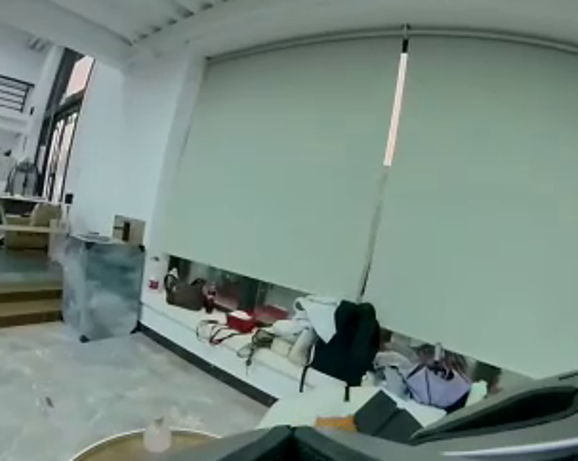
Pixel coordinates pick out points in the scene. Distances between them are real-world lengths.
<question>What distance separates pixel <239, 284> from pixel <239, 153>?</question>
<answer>100 centimeters</answer>
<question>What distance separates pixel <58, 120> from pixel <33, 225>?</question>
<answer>332 centimeters</answer>
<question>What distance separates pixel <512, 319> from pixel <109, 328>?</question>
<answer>275 centimeters</answer>
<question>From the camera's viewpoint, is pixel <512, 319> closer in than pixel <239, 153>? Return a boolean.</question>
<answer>True</answer>
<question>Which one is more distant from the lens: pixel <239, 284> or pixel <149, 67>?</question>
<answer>Pixel <149, 67></answer>
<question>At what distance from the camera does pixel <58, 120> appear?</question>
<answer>476 centimeters</answer>
